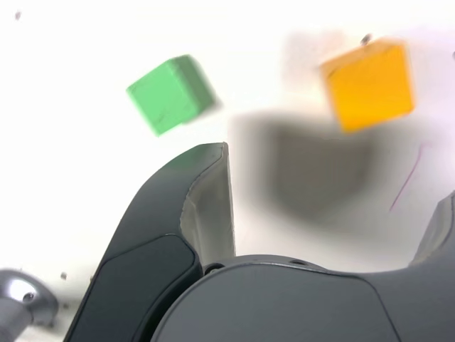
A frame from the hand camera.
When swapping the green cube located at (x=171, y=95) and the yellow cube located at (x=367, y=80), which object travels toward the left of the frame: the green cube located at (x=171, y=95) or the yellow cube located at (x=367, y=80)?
the yellow cube
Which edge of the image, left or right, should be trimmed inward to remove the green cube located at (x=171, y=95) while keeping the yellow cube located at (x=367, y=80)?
left
